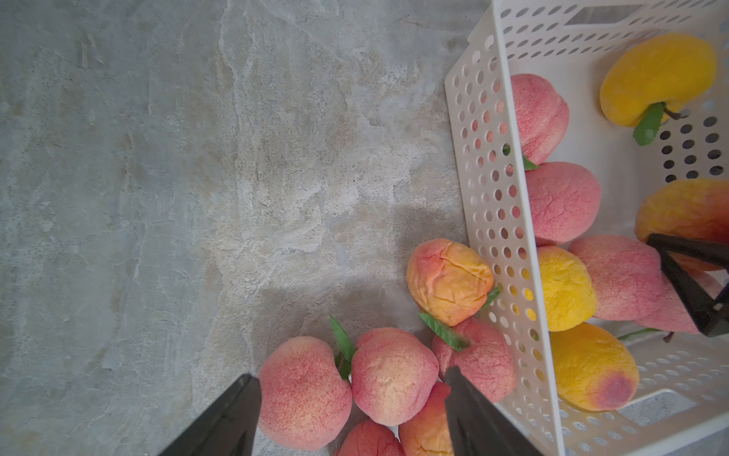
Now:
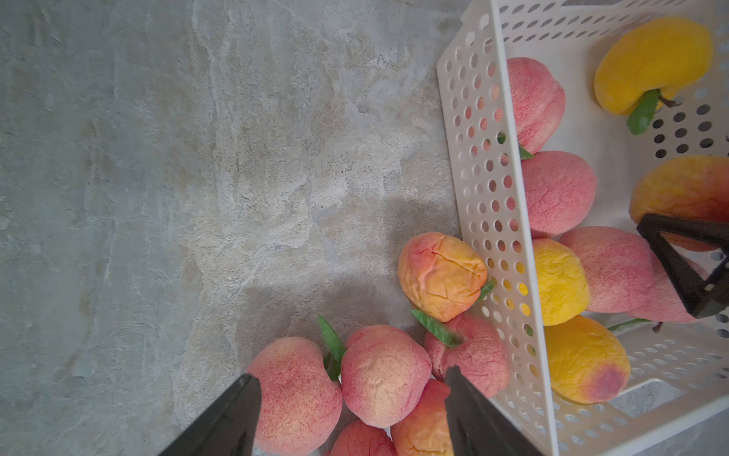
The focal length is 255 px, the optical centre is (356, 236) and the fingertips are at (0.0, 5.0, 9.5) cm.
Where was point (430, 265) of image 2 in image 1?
[437, 270]
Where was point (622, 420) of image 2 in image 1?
[631, 428]
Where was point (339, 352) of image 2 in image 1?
[349, 352]
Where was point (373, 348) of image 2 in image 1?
[382, 348]
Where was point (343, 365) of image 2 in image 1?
[353, 364]
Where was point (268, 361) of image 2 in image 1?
[283, 358]
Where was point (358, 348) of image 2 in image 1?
[368, 348]
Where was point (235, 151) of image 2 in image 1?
[255, 161]
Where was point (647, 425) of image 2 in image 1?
[658, 434]
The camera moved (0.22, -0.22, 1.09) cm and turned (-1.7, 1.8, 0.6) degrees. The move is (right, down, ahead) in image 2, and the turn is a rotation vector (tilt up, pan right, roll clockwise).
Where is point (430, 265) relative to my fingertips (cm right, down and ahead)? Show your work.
Match in image 1: (437, 270)
Lens distortion: small
Without the rotation = (437, 270) rotated by (1.7, -1.8, -0.6) degrees = (428, 261)
Shift in y = 261 − 265 = -4 px, too small to triangulate
Depth by eye ≈ 19.2 cm
Right of the camera ≈ 5.6 cm
Down from the camera ≈ 2.0 cm
From the fingertips = (right, down, depth) − fingertips = (5.6, 2.0, 19.2) − (0.0, 5.0, 9.5) = (5.6, -3.0, 9.7) cm
Between the fingers? no
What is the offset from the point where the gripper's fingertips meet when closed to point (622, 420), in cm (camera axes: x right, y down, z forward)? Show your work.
Match in image 1: (631, 428)
Lens distortion: small
Without the rotation = (631, 428) rotated by (1.7, -1.8, -0.6) degrees = (611, 408)
Shift in y = 408 − 420 = -12 px
Pixels from centre = 408 − 236 = 172 px
Depth = (focal length × move down − pixels from centre × move ahead) ÷ shift = (255 × (-0.22) − 172 × 1.09) ÷ (-12) = (-56.1 − 187.48) ÷ (-12) = -243.58 ÷ (-12) = 20.3 cm
Right of the camera ≈ 21.4 cm
Down from the camera ≈ 13.7 cm
From the fingertips = (right, down, depth) − fingertips = (21.4, 13.7, 20.3) − (0.0, 5.0, 9.5) = (21.4, 8.7, 10.8) cm
Between the fingers? no
